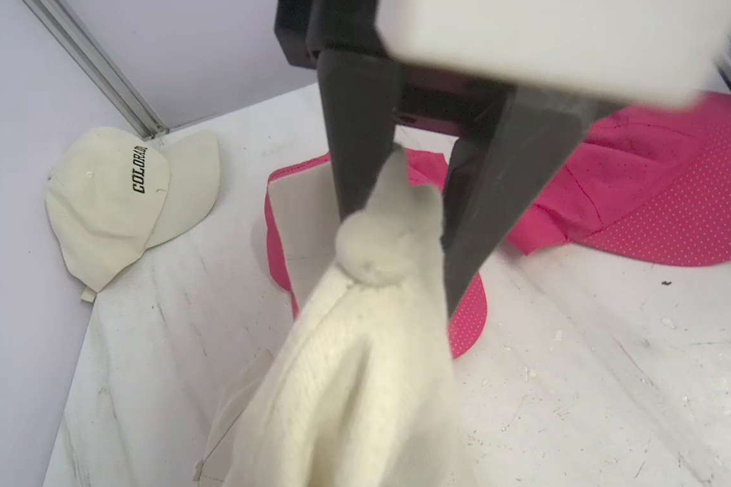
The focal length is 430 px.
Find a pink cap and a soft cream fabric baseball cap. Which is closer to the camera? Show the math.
Pink cap: at (677, 187), depth ≈ 33.9 cm
Soft cream fabric baseball cap: at (128, 194), depth ≈ 55.7 cm
Compare the depths: 33.9 < 55.7
Closer: pink cap
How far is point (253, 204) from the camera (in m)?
0.544
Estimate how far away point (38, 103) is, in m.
0.563
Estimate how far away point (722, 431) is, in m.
0.284
